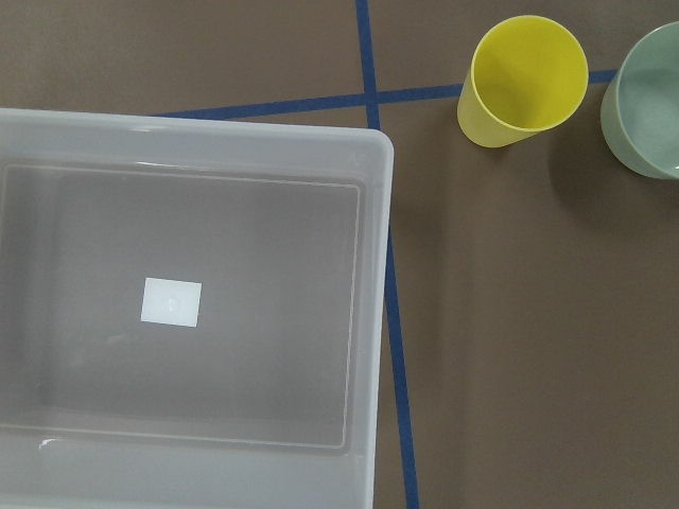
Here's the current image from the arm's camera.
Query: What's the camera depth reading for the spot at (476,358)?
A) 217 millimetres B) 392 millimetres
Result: B) 392 millimetres
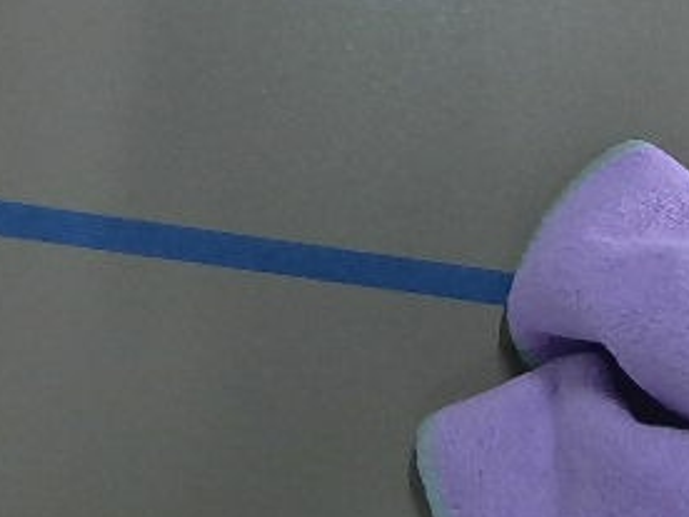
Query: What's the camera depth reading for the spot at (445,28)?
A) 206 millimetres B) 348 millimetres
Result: B) 348 millimetres
